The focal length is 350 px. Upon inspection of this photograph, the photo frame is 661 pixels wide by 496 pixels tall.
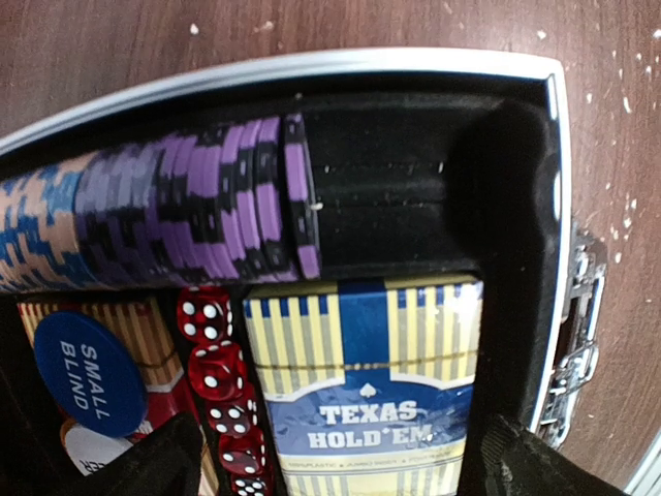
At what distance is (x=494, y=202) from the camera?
0.09 metres

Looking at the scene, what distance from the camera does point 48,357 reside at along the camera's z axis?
0.09 m

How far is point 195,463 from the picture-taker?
8.8cm

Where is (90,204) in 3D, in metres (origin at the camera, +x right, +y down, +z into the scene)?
(-0.056, -0.012, 0.064)

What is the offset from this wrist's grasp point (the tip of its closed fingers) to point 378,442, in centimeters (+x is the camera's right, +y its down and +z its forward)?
(1.2, 0.6, 0.8)

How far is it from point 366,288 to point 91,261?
7.0cm

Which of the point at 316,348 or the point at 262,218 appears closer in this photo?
the point at 262,218

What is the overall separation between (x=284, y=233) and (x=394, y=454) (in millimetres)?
83

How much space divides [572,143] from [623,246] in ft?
0.16

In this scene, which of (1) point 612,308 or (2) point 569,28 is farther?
(1) point 612,308

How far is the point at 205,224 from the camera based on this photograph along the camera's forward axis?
6.5 cm

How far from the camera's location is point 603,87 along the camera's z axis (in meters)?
0.09

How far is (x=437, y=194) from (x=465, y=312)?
35 millimetres

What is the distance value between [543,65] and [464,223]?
0.167ft

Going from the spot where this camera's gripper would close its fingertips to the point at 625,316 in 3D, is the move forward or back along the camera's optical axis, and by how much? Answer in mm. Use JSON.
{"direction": "forward", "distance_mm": 24}

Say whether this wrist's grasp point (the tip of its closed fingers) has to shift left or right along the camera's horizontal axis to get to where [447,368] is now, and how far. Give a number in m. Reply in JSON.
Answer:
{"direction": "right", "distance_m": 0.030}

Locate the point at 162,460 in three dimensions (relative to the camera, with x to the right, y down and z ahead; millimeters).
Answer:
(-45, 51, 70)

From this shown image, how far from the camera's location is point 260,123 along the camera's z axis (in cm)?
7.0

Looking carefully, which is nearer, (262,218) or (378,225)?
(262,218)

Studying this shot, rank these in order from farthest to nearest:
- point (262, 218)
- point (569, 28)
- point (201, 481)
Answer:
1. point (201, 481)
2. point (569, 28)
3. point (262, 218)

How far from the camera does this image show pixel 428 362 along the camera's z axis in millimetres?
93

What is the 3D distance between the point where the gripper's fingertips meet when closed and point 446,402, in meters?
0.03

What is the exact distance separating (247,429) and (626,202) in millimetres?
166

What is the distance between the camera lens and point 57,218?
0.210 ft

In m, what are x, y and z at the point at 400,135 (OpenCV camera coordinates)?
(0.017, -0.033, 0.090)

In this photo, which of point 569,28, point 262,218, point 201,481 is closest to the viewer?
point 262,218

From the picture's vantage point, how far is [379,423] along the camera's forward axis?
0.10 m
